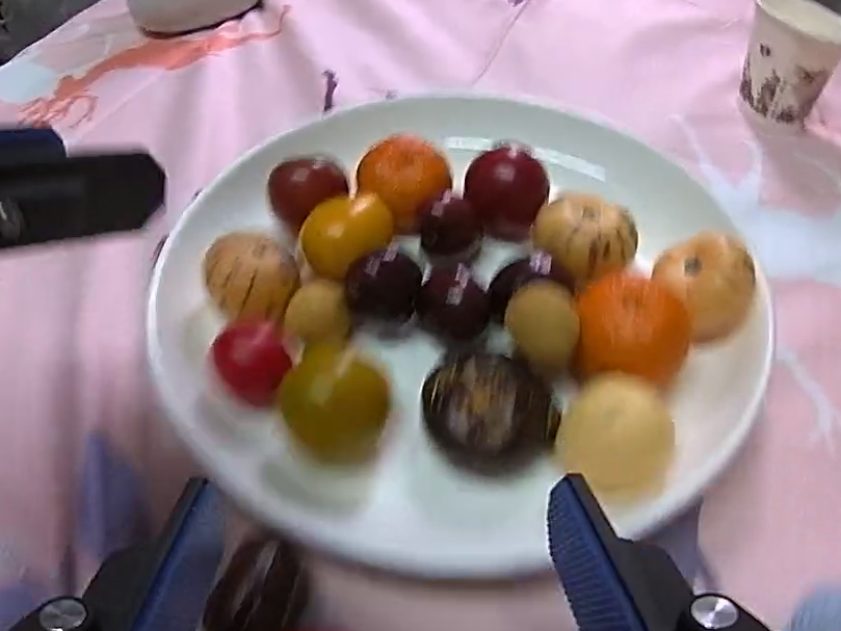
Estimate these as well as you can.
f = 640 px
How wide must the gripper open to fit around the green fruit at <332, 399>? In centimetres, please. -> 3.6 centimetres
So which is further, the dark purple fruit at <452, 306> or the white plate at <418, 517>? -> The dark purple fruit is deeper.
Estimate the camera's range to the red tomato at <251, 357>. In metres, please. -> Estimated at 0.226 metres.
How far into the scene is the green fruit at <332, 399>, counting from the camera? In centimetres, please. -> The green fruit at <332, 399> sits about 20.5 centimetres away.
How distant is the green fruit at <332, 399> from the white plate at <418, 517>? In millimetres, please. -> Roughly 49 millimetres in a straight line.
